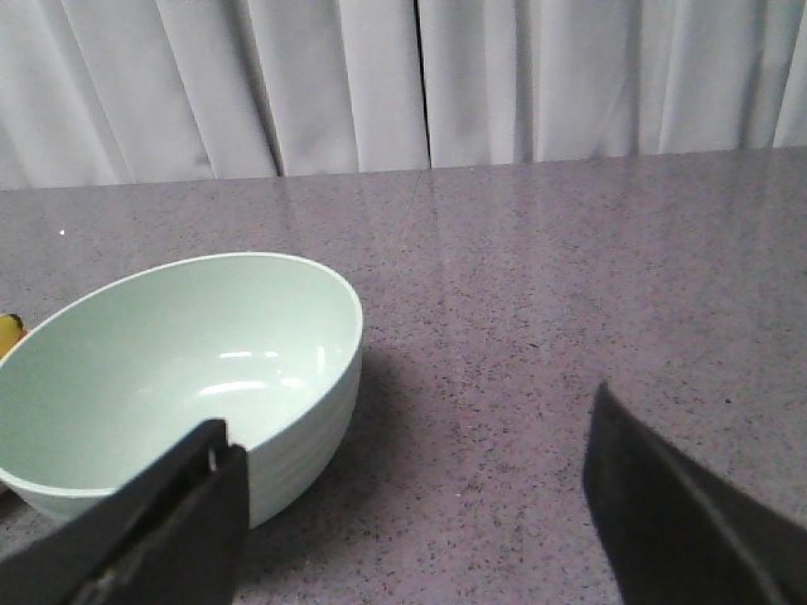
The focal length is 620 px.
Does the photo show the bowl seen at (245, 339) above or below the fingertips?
The bowl seen at (245, 339) appears above the fingertips in the photo.
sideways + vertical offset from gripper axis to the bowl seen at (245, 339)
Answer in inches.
To center the bowl seen at (245, 339) on the tool axis, the gripper moves 4.4 in left and 4.4 in down.
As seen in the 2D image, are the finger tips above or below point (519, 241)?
The finger tips appear below point (519, 241) in the 2D image.
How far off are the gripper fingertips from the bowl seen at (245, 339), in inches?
Straight-line range from the fingertips to the bowl: 13.0 in.
